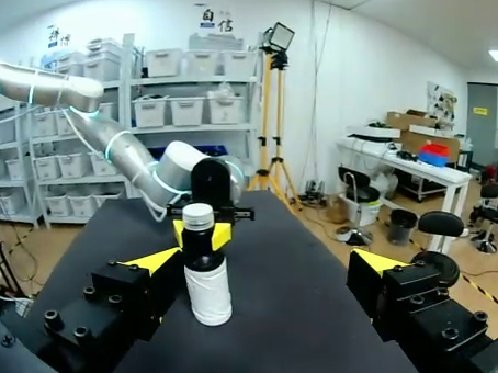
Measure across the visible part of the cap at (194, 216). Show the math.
Real size ~ 3.9 cm
Opposite edges: (182, 216), (213, 216)
Size in the image = 213 - 182 = 31 px
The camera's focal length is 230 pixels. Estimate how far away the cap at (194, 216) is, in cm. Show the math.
Depth = focal length * real size / size in the image = 230 * 3.9 / 31 = 28.9 cm
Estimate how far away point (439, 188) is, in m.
2.814
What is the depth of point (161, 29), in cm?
190.2
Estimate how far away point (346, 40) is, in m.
2.511
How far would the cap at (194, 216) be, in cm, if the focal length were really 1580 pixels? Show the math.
Depth = focal length * real size / size in the image = 1580 * 3.9 / 31 = 198.8 cm
